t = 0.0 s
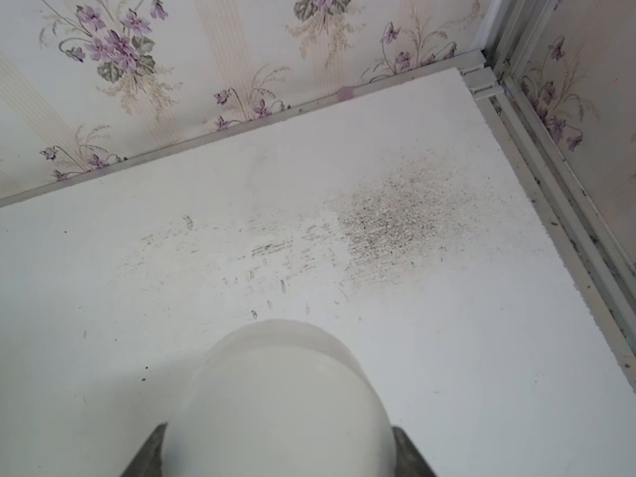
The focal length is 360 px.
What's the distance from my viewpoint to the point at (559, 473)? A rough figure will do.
~301 millimetres

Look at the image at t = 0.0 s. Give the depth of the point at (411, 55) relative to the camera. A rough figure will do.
~480 millimetres

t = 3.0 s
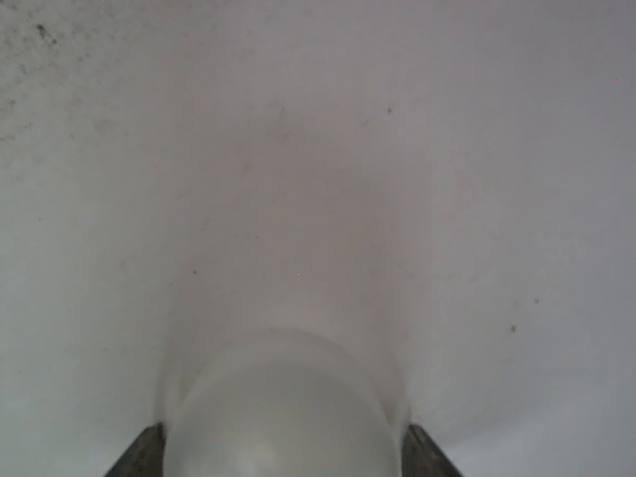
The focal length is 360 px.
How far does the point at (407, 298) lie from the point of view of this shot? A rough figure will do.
~94 millimetres

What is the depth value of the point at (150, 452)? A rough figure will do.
~82 millimetres

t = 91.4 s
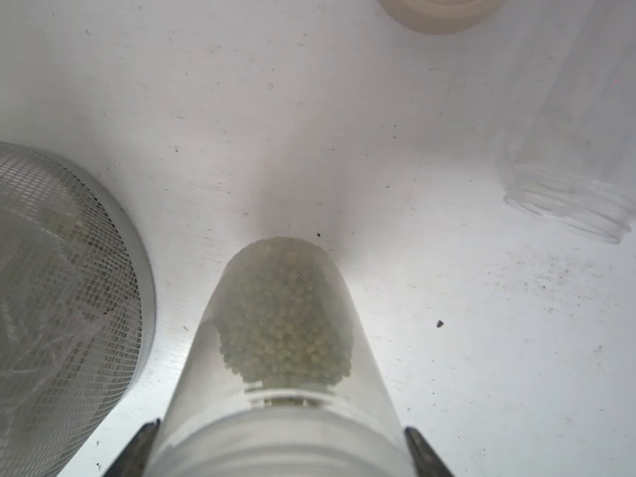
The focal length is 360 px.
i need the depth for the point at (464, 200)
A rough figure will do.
~213 millimetres

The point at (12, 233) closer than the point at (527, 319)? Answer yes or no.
Yes

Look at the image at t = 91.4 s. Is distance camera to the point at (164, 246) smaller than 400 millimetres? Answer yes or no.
Yes

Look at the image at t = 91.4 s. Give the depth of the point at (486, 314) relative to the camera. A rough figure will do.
~221 millimetres

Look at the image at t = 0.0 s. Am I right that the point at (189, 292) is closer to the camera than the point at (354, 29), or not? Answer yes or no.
Yes

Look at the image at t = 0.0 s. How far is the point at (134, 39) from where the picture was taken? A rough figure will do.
~371 millimetres

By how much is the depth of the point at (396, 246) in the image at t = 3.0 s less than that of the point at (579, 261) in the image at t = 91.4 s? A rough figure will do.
123 millimetres

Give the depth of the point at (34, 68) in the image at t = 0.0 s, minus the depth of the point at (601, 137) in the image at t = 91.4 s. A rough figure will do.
155 millimetres

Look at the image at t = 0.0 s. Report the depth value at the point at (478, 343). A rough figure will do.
~340 millimetres

